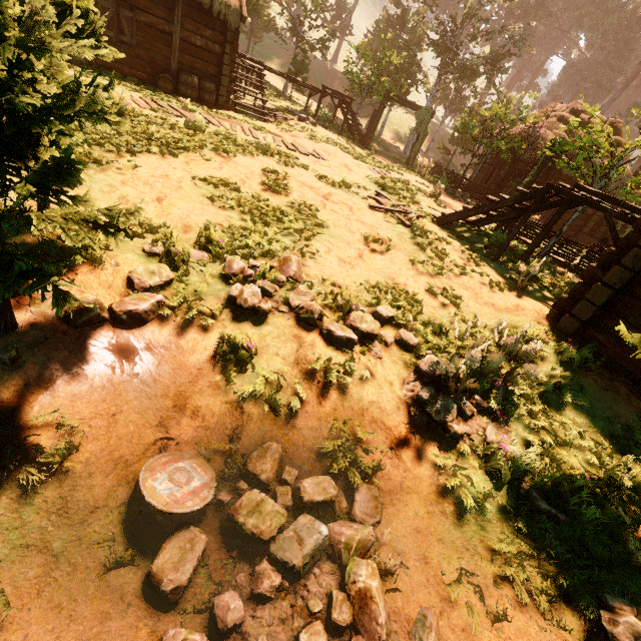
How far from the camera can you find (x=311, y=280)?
5949 mm

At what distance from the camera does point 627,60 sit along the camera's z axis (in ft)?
150

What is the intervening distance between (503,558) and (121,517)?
4222 mm

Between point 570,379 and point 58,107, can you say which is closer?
point 58,107

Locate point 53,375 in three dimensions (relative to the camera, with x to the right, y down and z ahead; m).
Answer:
(-2.83, 0.58, 3.39)

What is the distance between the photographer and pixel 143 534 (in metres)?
3.11

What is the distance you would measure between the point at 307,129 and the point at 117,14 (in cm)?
872

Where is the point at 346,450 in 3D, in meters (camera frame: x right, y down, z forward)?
(0.34, 1.71, 4.23)

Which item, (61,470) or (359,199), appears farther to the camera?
(359,199)

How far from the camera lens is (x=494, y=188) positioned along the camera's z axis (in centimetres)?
1948

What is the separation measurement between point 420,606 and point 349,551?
851mm

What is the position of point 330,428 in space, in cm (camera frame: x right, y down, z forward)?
(13, 149, 443)

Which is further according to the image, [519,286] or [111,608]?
[519,286]

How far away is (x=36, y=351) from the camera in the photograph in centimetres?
338

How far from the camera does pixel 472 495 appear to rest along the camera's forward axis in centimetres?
399

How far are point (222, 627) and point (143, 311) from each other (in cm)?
340

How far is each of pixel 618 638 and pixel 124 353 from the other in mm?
6027

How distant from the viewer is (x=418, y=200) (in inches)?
480

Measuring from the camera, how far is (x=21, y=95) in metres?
1.85

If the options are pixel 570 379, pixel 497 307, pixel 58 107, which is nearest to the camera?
pixel 58 107

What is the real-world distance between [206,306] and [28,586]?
10.5ft

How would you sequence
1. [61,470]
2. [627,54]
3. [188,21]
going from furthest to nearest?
[627,54], [188,21], [61,470]

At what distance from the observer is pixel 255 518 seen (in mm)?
3305
